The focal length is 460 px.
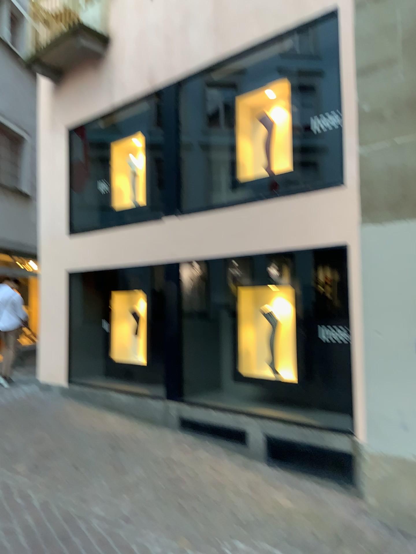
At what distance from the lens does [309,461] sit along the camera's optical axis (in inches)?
169

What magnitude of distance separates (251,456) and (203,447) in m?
0.55

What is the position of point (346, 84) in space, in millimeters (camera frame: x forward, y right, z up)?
(4125, 1251, 1675)

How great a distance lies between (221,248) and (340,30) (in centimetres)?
238

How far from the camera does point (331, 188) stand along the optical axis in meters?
4.26

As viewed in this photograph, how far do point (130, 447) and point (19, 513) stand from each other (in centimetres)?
151

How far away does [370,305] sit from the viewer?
12.4ft

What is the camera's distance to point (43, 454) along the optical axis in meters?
4.65

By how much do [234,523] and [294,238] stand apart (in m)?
2.52

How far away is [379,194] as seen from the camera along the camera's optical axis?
382 centimetres

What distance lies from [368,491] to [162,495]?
1.70m

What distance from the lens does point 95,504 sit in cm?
375

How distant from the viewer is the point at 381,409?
12.0 feet

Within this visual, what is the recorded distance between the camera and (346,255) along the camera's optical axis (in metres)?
3.93

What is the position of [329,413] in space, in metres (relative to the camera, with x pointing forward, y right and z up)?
(4.50, 1.19, -1.39)

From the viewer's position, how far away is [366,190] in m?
3.87

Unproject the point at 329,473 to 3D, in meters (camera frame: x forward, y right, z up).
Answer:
(4.16, 1.11, -1.84)
